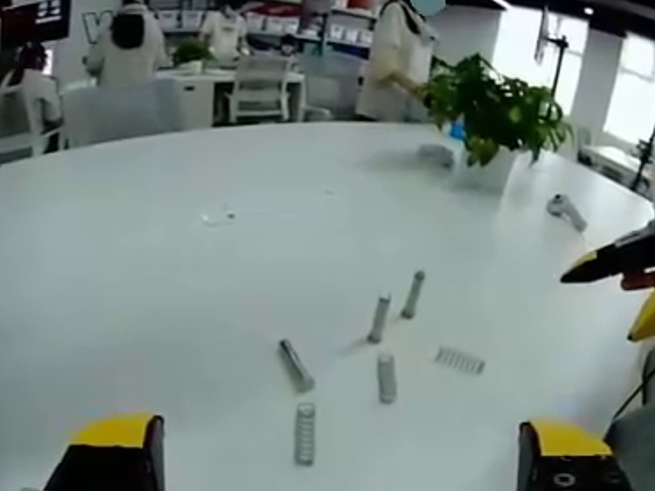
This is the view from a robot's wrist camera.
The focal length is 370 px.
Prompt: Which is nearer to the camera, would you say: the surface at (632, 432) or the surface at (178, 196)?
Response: surface at (632, 432)

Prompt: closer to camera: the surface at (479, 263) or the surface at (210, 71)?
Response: surface at (479, 263)

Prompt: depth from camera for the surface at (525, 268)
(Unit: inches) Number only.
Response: 21.9

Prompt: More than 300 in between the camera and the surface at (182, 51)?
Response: no

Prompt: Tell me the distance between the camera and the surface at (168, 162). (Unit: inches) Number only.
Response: 31.0

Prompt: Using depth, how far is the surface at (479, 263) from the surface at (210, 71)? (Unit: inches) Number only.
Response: 131.8

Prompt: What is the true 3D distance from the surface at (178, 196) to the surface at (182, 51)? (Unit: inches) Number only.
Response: 123.5

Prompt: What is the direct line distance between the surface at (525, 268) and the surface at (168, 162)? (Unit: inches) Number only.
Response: 30.2

